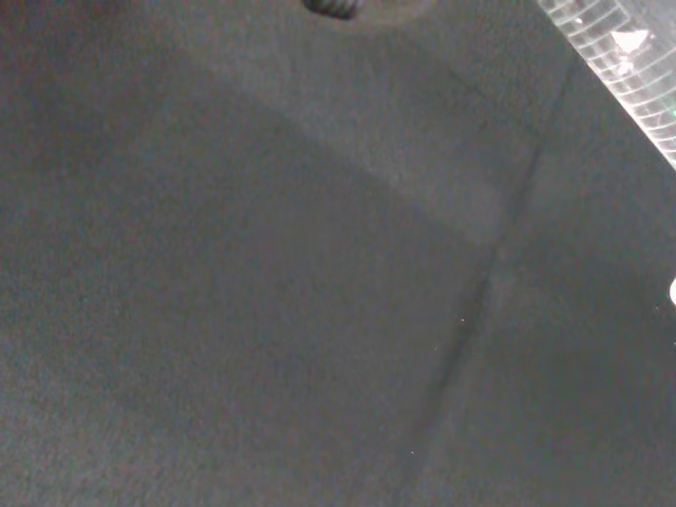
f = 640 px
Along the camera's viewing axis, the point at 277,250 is 26.4 centimeters out.
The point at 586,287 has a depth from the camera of 32.9 centimeters.
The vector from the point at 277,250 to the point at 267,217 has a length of 1.4 centimeters.
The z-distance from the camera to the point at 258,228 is 26.1 centimeters.
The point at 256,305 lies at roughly 26.0 centimeters from the camera.
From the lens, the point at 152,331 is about 24.3 centimeters away.
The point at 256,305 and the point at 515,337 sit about 13.0 centimeters from each other.
